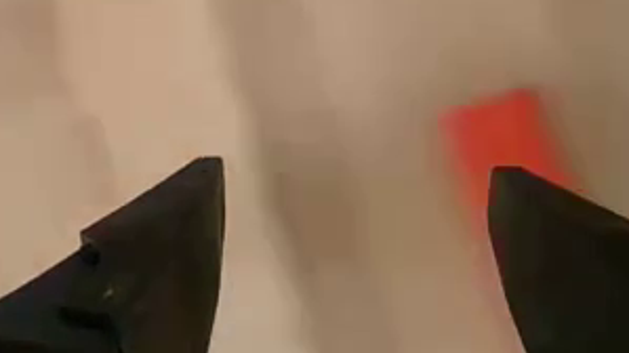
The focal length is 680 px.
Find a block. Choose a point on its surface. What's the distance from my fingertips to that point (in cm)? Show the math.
Where the fingertips would meet: pixel (371, 205), depth ≈ 11.0 cm
Block: pixel (505, 141), depth ≈ 18.8 cm
Forward = object depth − fingertip depth = 18.8 − 11.0 = 7.8 cm
Right of the fingertips ≈ 4.4 cm
Down from the fingertips ≈ -0.4 cm
Distance = √(forward² + right² + down²) = √(7.8² + 4.4² + (-0.4)²) = 9.0 cm
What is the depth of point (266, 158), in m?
0.196
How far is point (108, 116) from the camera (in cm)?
20.2
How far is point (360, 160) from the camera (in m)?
0.192
